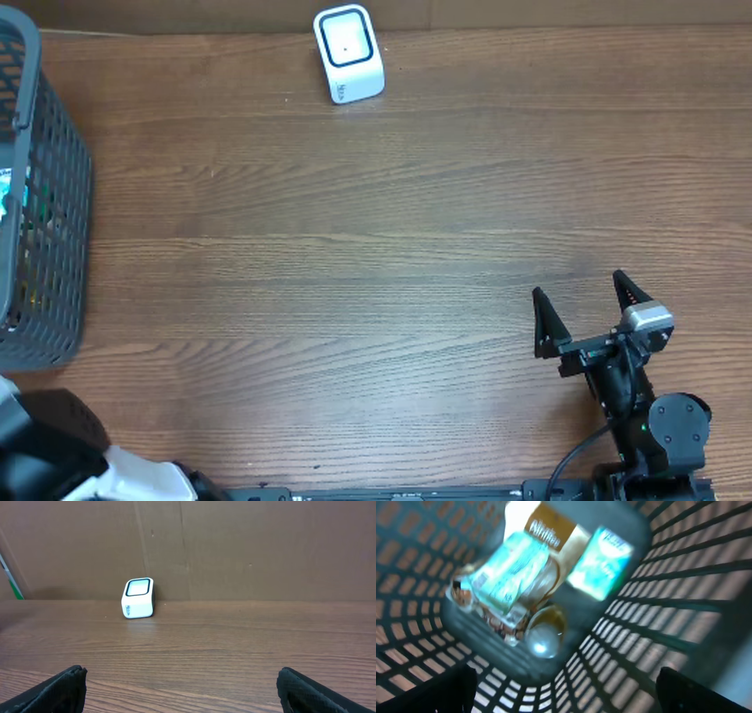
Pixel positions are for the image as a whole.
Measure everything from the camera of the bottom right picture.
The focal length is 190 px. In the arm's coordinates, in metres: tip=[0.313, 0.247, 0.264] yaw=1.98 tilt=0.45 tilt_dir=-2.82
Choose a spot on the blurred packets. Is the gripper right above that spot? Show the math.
Blurred packets: at (508, 575)
Going straight down, the gripper lands at: (559, 642)
Gap right in the picture ~ -0.072 m
Gap up in the picture ~ 0.078 m
Picture right, in the arm's axes = (cos(yaw), sin(yaw)) = (cos(1.98), sin(1.98)) = (-0.398, 0.917)
Picture up, in the arm's axes = (-sin(yaw), cos(yaw)) = (-0.917, -0.398)
Move = gap right * picture right + gap up * picture up = -0.072 * (-0.398, 0.917) + 0.078 * (-0.917, -0.398) = (-0.043, -0.097) m
New position = tip + move = (0.313, 0.247) + (-0.043, -0.097) = (0.270, 0.150) m
Distance to move = sqrt((-0.043)**2 + (-0.097)**2) = 0.106 m
Lined up (within 0.02 m)? 0.106 >= 0.02, so no
